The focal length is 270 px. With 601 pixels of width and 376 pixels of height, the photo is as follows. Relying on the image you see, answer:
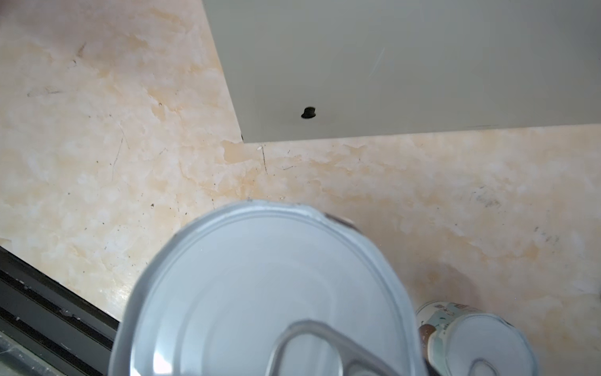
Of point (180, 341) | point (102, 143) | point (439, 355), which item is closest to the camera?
point (180, 341)

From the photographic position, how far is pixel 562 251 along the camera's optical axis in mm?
329

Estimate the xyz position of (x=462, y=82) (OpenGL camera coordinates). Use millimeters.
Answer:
(135, 84, -243)

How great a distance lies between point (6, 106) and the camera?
0.31 metres

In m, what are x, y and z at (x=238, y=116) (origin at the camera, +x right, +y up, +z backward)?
(-0.063, 0.067, -0.258)

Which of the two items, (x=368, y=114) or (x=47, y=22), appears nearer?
(x=368, y=114)

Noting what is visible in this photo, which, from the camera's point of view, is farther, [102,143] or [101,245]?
[102,143]

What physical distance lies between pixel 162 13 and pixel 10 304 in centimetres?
39.0

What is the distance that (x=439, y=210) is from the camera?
1.074 feet

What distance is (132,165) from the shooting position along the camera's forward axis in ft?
1.01

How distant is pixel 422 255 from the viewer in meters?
0.32

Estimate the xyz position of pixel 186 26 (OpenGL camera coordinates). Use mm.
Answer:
(-161, 212, -353)

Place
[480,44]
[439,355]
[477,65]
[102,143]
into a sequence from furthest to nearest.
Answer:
[102,143] > [439,355] > [477,65] > [480,44]

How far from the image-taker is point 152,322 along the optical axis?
0.06 meters

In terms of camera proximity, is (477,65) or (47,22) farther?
(47,22)

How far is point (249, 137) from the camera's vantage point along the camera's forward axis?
1.016 ft

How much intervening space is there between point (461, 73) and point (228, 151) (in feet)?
0.79

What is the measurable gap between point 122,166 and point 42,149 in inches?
4.32

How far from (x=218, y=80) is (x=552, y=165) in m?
0.41

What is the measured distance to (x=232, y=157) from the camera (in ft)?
1.05

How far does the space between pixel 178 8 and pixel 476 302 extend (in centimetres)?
50.8

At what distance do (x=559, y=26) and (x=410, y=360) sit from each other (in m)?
0.23

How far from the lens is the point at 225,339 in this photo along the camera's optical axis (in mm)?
64
